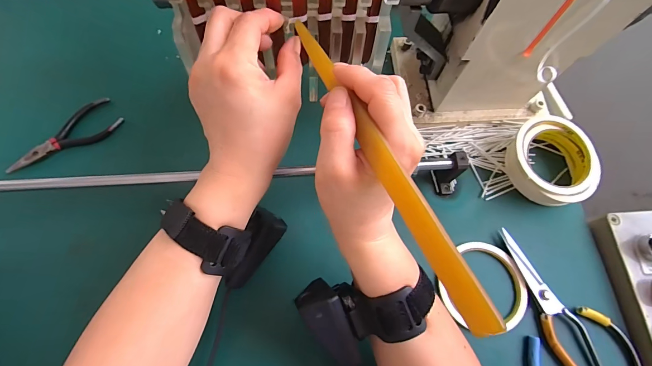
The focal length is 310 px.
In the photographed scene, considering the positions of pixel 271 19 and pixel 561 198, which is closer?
pixel 271 19

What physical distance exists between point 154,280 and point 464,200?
32.0cm

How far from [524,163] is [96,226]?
48.3 cm

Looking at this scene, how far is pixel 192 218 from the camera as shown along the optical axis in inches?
8.25

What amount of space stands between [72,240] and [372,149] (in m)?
0.355

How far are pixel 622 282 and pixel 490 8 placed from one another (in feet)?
1.080

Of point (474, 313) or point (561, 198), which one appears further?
point (561, 198)

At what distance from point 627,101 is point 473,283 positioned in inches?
49.74

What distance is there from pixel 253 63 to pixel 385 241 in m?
0.146

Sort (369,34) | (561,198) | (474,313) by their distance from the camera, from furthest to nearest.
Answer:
(561,198), (369,34), (474,313)

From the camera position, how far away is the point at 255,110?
203 millimetres

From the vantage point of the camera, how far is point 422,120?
1.250 feet

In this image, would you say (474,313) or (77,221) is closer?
(474,313)

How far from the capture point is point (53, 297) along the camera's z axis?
1.089 ft

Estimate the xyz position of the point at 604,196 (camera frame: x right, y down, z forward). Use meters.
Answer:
(0.887, 0.042, 1.002)

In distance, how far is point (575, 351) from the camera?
1.073 feet

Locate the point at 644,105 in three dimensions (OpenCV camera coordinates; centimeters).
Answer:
(94.6, -23.1, 93.6)

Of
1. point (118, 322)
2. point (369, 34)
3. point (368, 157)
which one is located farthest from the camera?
point (369, 34)

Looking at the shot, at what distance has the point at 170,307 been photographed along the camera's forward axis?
8.16 inches

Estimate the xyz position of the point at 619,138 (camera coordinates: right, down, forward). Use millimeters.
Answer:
(920, -139, 985)

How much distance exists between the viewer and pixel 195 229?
0.211 metres

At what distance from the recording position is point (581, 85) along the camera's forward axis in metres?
1.136

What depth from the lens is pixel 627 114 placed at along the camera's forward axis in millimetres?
978
